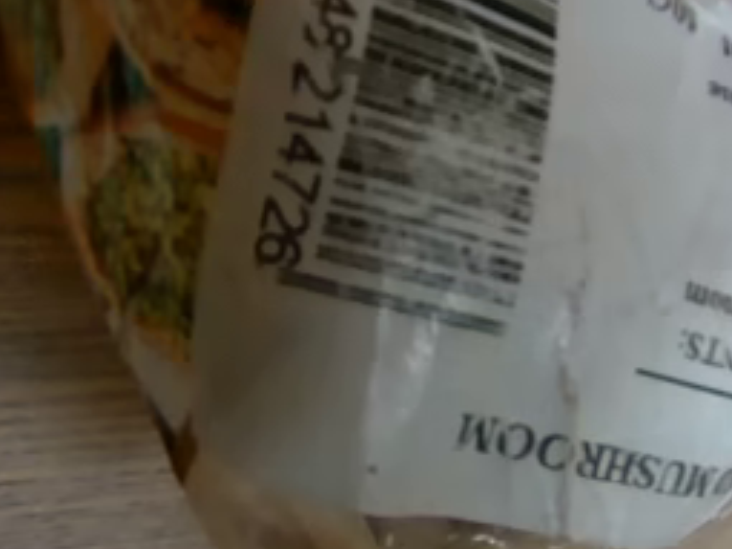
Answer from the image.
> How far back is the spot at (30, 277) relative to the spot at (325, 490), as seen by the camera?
0.133 m
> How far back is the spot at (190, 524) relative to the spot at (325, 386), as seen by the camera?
0.168 m
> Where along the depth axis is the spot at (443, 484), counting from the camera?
0.055 m
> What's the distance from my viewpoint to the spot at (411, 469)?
0.055 m
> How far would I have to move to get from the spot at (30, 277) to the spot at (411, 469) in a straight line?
0.149 m
